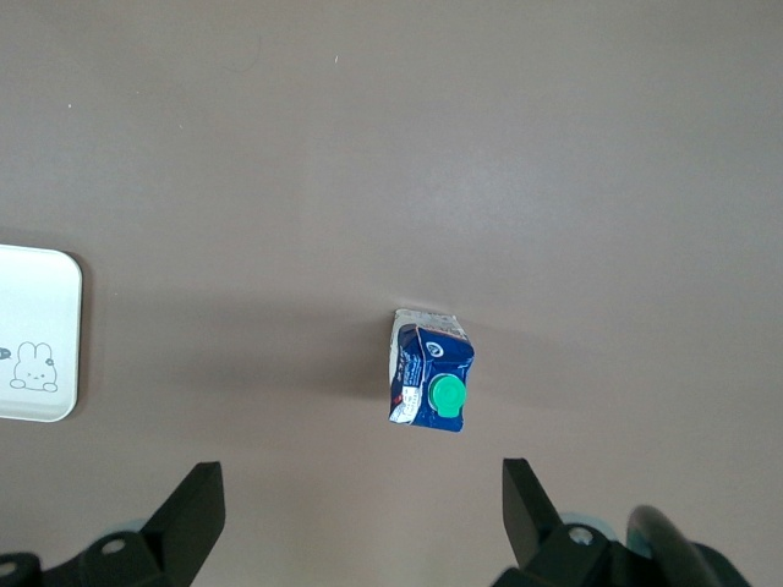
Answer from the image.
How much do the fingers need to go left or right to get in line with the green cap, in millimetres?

right: 58

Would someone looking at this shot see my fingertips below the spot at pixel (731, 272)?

yes

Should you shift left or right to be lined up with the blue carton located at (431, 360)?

right

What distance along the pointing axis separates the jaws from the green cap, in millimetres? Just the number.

234

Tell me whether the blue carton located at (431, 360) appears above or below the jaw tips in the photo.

above

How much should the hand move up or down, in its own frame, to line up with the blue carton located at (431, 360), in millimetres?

down: 24

